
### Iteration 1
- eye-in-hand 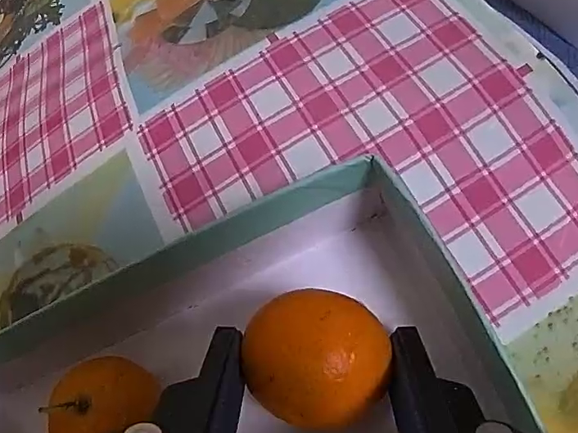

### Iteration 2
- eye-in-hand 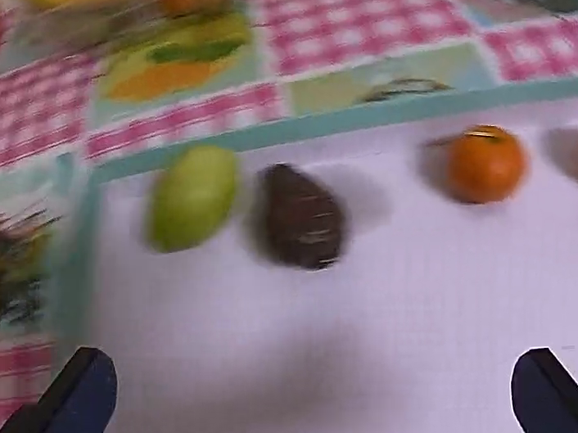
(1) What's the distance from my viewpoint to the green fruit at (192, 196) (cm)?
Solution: About 21.0 centimetres
